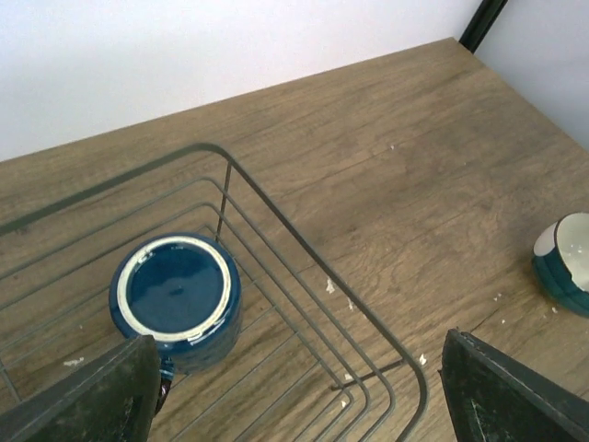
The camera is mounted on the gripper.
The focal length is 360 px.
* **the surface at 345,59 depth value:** 56 cm
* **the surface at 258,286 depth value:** 35 cm
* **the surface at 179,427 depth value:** 28 cm
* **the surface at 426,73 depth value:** 59 cm
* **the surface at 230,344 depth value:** 27 cm
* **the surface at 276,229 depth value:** 39 cm
